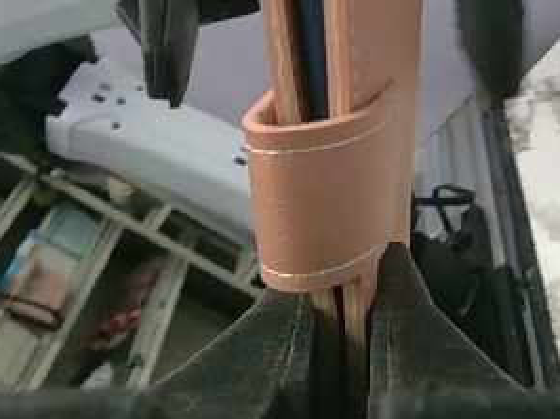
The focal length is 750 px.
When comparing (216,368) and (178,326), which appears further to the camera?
(178,326)

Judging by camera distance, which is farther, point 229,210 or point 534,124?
point 534,124

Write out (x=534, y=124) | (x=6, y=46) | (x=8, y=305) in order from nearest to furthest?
1. (x=6, y=46)
2. (x=534, y=124)
3. (x=8, y=305)

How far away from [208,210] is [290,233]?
1.469 ft

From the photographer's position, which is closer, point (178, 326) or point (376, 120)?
point (376, 120)

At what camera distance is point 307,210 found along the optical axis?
10.3 centimetres

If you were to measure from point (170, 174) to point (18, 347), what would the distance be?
2.048 metres

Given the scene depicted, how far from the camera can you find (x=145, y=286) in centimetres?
291.3

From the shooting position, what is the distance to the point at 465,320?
1.825 feet

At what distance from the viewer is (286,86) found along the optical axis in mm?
103

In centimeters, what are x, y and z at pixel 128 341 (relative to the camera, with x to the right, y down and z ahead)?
(-51.9, 45.8, 275.0)

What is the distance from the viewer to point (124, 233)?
2.992 metres

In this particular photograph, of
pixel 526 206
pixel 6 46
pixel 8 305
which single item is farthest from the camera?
pixel 8 305

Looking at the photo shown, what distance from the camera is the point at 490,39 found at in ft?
0.517

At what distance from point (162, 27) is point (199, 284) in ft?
9.160

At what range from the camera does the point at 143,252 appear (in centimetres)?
302.1

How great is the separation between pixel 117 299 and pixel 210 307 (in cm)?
34.0

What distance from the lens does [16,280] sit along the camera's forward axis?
256.1cm

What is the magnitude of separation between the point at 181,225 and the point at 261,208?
114.32 inches

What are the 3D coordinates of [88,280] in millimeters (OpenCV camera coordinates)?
(-648, 240, 2710)

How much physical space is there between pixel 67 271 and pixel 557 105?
7.528 ft

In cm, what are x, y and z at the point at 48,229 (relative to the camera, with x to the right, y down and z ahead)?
(-79.6, 6.4, 275.5)

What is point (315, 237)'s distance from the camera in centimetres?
10.5
